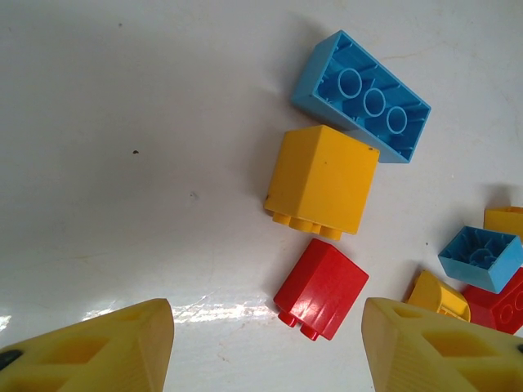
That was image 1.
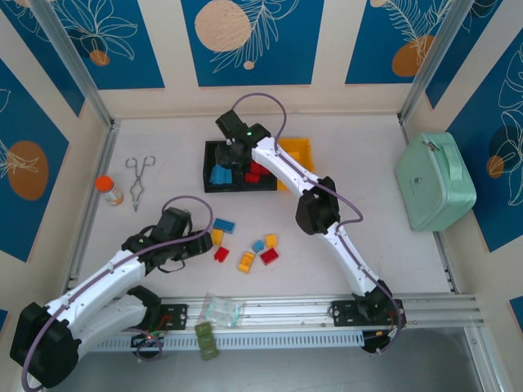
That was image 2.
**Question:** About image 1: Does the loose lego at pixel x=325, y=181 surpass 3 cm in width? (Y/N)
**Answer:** Y

